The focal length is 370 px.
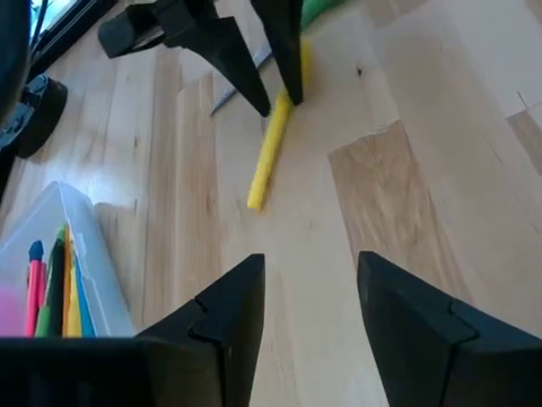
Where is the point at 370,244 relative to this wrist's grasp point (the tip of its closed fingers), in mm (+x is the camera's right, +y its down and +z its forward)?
(38, 1, 75)

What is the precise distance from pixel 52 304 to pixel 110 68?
31.8 centimetres

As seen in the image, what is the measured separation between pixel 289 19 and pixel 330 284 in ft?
0.509

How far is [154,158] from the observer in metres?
0.335

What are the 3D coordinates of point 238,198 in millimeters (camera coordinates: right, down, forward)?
(-22, -3, 252)

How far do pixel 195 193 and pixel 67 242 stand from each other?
0.143 metres

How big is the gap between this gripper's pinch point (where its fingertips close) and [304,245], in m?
0.098

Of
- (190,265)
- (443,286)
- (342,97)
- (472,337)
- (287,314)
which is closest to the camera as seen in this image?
(472,337)

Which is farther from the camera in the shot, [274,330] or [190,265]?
[190,265]

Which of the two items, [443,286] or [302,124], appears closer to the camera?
[443,286]

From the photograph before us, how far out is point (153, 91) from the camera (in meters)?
0.388

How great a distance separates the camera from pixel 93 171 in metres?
0.396

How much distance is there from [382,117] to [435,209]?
2.61 inches

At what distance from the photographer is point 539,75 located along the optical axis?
167 millimetres

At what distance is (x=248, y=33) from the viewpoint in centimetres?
32.4

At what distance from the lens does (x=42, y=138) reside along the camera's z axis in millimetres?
517

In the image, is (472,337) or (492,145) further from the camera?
(492,145)

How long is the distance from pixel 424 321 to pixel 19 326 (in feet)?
1.259

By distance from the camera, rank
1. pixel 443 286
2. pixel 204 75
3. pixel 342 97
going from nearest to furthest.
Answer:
pixel 443 286
pixel 342 97
pixel 204 75

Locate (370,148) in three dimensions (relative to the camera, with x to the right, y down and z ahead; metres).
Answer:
(0.057, -0.031, 0.206)

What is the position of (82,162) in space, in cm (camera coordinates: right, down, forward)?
(-21.4, -4.7, 42.0)

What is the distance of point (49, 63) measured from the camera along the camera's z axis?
648 millimetres

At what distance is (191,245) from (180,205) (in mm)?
41

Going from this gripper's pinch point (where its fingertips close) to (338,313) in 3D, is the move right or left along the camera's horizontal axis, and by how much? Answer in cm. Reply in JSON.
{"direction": "right", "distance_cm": 2.0}

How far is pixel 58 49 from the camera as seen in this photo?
2.065ft

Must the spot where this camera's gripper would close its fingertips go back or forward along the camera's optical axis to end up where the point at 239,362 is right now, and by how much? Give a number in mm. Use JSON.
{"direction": "back", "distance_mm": 38}

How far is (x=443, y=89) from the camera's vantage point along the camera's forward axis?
194 mm
